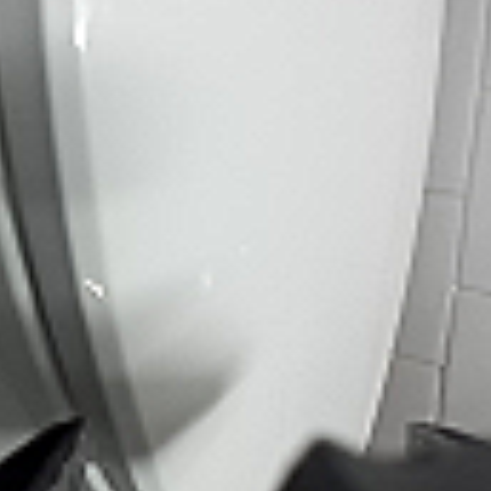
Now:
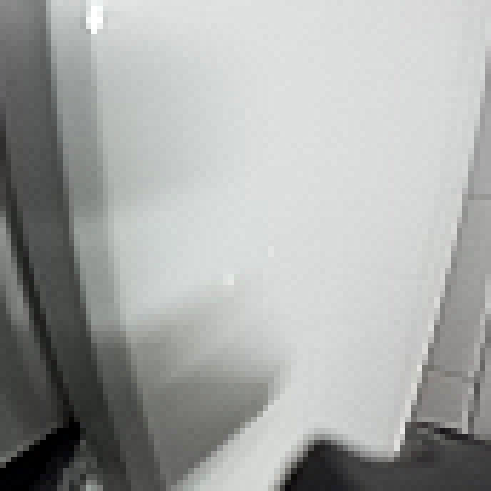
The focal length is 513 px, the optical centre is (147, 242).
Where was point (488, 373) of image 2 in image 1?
[453, 359]
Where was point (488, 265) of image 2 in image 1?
[450, 257]
